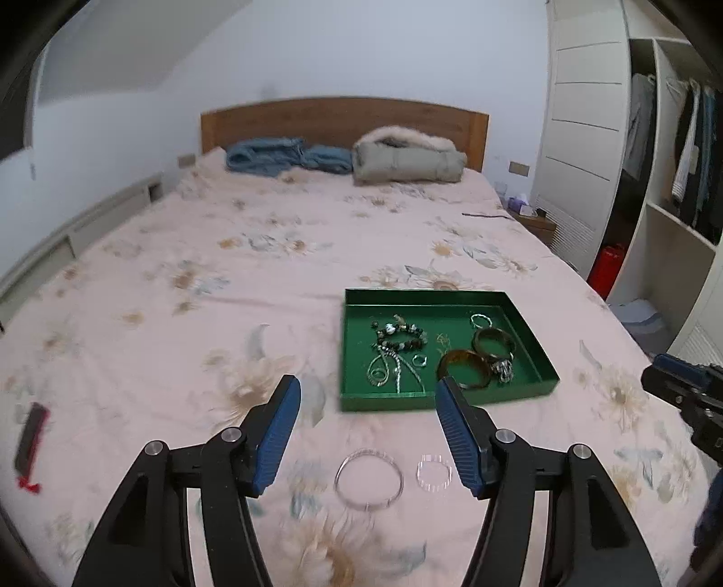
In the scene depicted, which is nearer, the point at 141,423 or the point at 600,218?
the point at 141,423

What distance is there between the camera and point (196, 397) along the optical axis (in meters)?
0.297

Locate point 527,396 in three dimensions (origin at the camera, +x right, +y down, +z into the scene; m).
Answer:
(0.217, 0.122, 0.322)

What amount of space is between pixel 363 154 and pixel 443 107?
2.297ft

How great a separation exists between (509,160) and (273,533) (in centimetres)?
210.9

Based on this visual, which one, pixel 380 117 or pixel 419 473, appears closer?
pixel 419 473

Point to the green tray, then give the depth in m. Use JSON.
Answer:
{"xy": [388, 400], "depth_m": 0.302}

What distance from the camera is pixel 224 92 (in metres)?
1.218

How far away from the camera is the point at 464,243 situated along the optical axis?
0.742 meters

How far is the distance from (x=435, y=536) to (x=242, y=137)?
1.979 m

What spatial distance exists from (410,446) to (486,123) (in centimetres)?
182.9

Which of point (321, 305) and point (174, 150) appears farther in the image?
point (174, 150)

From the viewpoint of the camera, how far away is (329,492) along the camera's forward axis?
0.230 meters

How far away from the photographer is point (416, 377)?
357 mm

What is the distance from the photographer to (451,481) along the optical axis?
9.57 inches

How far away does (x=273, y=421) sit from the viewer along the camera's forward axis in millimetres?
82

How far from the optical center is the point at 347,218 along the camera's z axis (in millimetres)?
838

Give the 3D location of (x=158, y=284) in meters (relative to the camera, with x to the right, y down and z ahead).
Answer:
(-0.477, -0.052, 0.502)
